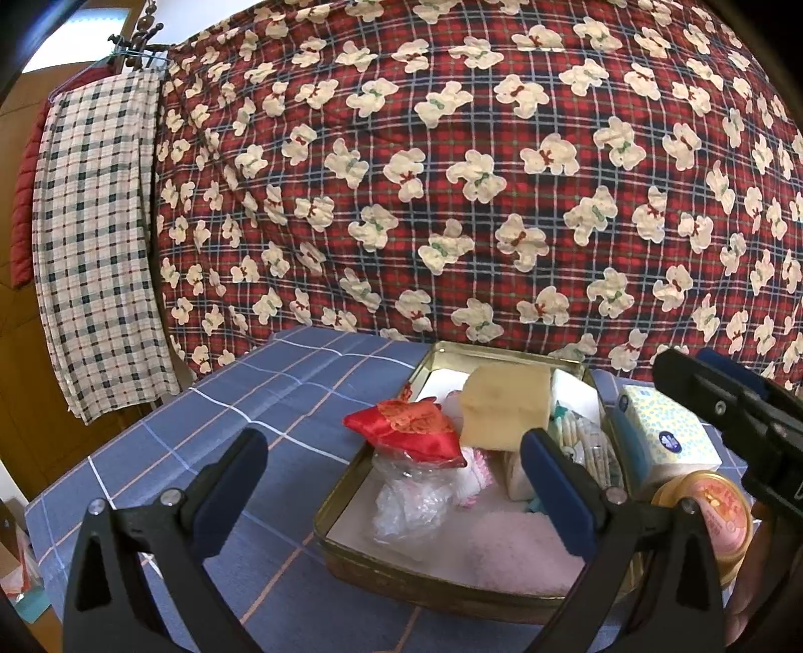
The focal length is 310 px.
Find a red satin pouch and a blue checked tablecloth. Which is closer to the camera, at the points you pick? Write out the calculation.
Red satin pouch: pixel (407, 432), depth ≈ 19.6 cm
Blue checked tablecloth: pixel (240, 401), depth ≈ 33.5 cm
Comparison: 19.6 < 33.5
Closer to the camera: red satin pouch
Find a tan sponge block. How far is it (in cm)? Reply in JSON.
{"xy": [506, 403], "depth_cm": 20.1}
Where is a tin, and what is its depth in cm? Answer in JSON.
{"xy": [332, 546], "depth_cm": 13.6}
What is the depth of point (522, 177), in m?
0.319
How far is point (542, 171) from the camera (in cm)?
30.5
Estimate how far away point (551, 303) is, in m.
0.377
